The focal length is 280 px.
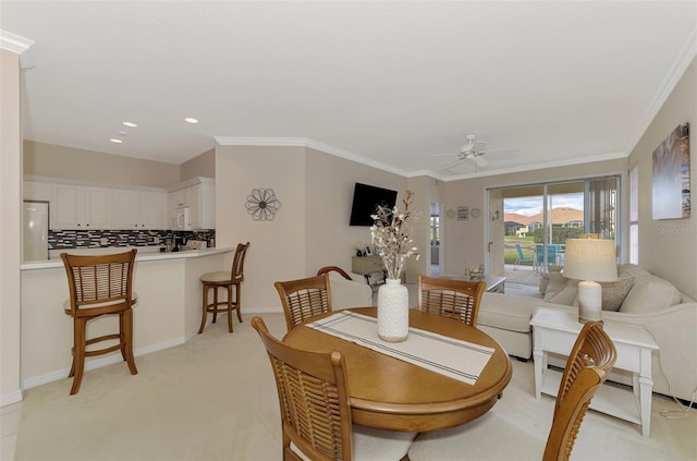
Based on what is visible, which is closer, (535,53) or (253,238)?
(535,53)

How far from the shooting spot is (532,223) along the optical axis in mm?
6570

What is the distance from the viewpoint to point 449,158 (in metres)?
5.50

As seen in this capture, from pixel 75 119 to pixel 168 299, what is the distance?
2677 millimetres

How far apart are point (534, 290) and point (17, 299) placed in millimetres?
7511

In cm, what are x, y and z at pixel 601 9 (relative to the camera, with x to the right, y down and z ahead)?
(157, -137, 174)

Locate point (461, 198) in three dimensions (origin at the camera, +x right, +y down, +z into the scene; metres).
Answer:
(2.78, -0.78, 6.95)

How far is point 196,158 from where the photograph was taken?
17.3ft

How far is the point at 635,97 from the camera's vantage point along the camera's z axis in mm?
2916

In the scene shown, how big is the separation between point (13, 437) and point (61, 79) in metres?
2.87

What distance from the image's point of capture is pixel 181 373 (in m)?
2.47

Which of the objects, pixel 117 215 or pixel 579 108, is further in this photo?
pixel 117 215

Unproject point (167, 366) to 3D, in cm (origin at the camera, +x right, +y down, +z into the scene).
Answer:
(-166, 125, 258)

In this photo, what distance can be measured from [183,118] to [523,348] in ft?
14.8

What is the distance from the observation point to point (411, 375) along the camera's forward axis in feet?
3.59

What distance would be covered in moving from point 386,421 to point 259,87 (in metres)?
2.88

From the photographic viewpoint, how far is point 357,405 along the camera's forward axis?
909mm

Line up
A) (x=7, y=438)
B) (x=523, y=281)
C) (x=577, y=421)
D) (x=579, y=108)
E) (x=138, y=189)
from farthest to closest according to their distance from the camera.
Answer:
(x=523, y=281) > (x=138, y=189) > (x=579, y=108) > (x=7, y=438) > (x=577, y=421)

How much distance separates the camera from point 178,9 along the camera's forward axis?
5.80 ft

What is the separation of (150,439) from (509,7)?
3.42 meters

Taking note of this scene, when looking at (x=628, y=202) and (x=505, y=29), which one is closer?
(x=505, y=29)

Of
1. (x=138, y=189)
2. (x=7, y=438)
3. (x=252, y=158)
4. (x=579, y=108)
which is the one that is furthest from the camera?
(x=138, y=189)

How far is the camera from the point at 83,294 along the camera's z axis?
2.18 metres
